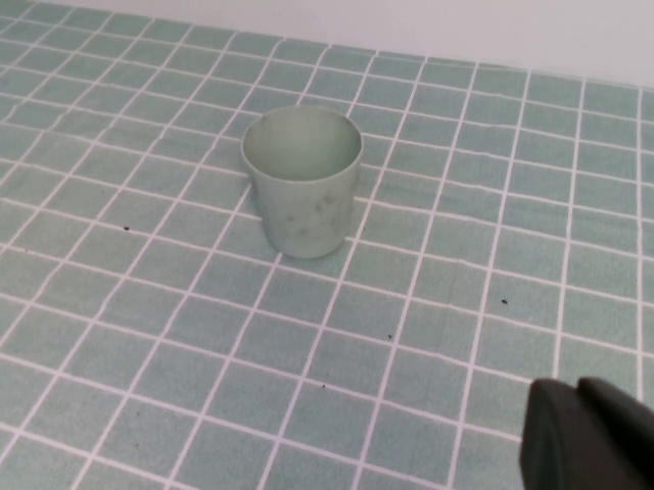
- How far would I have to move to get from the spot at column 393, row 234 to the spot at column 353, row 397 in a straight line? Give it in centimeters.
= 13.7
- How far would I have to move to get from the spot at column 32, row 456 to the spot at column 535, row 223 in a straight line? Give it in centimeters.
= 36.6
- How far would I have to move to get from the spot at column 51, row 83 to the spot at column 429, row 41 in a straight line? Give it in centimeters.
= 36.1
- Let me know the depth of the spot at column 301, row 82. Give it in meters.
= 0.584
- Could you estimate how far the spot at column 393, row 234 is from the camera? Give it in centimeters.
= 45.7
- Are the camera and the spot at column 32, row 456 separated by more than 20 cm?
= yes
